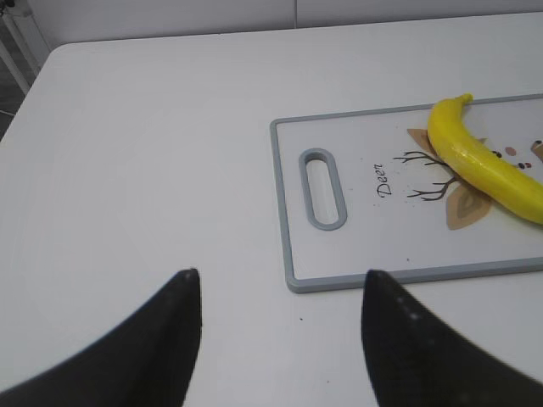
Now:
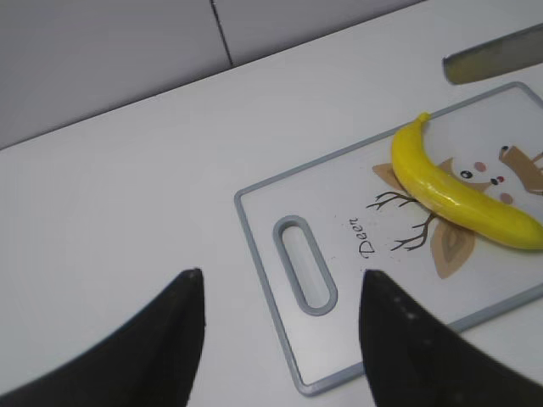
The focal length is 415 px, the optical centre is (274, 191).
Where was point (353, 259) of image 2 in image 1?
[369, 195]
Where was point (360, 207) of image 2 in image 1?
[387, 157]
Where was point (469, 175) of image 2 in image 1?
[499, 156]
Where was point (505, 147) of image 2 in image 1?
[538, 142]
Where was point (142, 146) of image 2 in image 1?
[197, 67]
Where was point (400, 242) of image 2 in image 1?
[417, 192]
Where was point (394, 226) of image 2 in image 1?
[415, 179]
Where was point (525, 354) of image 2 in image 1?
[517, 310]
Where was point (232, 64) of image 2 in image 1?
[296, 25]
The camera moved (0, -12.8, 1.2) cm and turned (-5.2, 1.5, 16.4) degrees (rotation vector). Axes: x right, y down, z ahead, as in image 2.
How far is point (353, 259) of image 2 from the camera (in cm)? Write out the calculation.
In image 1: (369, 195)
Lens distortion: small
Corrected for the turn = (369, 195) rotated by (5.2, -1.5, -16.4) degrees = (350, 132)
Parallax in y = 132 − 259 = -127 px
Pixels from centre = 132 − 191 = -59 px
Depth = (focal length × move down − pixels from centre × move ahead) / parallax = (415 × (-12.8) − (-59) × 1.2) / (-127) = (-5312 − (-70.8)) / (-127) = -5241.2 / (-127) = 41.3 cm
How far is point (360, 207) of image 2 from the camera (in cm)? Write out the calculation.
In image 1: (387, 157)
Lens distortion: small
Corrected for the turn = (387, 157) rotated by (5.2, -1.5, -16.4) degrees = (357, 90)
Parallax in y = 90 − 207 = -117 px
Pixels from centre = 90 − 191 = -101 px
Depth = (focal length × move down − pixels from centre × move ahead) / parallax = (415 × (-12.8) − (-101) × 1.2) / (-117) = (-5312 − (-121.2)) / (-117) = -5190.8 / (-117) = 44.4 cm
